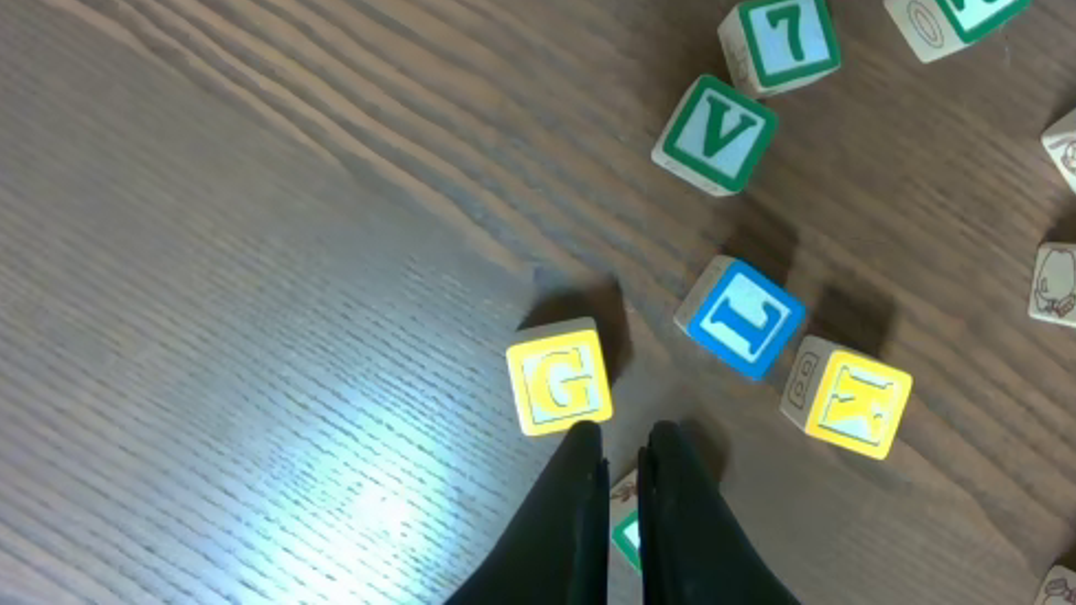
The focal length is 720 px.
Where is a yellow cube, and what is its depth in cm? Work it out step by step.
Pixel: (555, 353)
Edges: (514, 387), (604, 367)
Span in the image = √((604 − 514)² + (387 − 367)²) = 92 px
Real span ≈ 3.0 cm
Depth = focal length × real span / span in the image = 720 × 3.0 / 92 = 23.5 cm
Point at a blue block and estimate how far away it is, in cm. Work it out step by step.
Pixel: (747, 320)
Edges: (719, 358), (771, 284)
Span in the image = √((771 − 719)² + (358 − 284)²) = 90 px
Real span ≈ 3.0 cm
Depth = focal length × real span / span in the image = 720 × 3.0 / 90 = 24.0 cm
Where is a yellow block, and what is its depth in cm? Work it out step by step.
Pixel: (863, 394)
Edges: (843, 447), (874, 362)
Span in the image = √((874 − 843)² + (447 − 362)²) = 90 px
Real span ≈ 3.0 cm
Depth = focal length × real span / span in the image = 720 × 3.0 / 90 = 24.0 cm
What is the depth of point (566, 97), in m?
0.26
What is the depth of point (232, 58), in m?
0.25
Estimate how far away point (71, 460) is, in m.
0.25
